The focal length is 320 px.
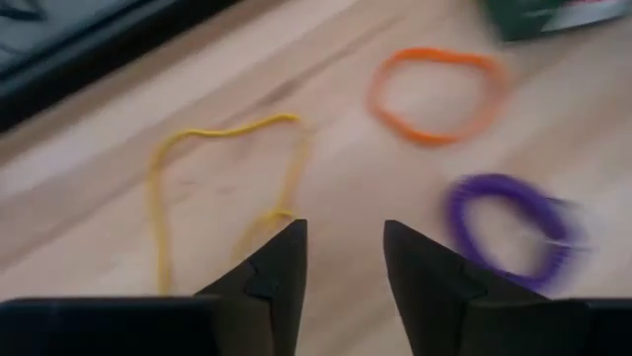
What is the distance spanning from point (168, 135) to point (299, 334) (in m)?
0.112

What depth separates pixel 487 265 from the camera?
130 millimetres

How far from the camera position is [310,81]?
0.538 feet

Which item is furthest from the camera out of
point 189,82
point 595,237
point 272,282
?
point 189,82

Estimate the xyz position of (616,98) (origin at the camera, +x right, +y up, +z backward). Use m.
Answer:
(0.144, 0.040, -0.153)

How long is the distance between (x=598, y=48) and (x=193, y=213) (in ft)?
0.712

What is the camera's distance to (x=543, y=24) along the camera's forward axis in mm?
151

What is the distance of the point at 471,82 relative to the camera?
0.159 meters

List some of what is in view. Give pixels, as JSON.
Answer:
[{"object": "yellow rubber band", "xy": [227, 188]}, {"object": "orange ring", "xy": [434, 94]}, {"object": "purple ring", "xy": [504, 227]}]

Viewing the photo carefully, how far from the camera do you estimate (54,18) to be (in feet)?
0.552

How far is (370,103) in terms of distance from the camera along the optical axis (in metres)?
0.159

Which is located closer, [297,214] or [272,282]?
[272,282]

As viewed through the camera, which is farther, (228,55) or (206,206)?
(228,55)

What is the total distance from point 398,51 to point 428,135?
0.163 ft

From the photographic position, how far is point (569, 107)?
0.153 meters

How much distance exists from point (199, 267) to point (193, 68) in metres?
0.104

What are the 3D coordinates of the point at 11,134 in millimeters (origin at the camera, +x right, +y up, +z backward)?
(-158, 24, -163)

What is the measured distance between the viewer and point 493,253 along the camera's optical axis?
0.135 m
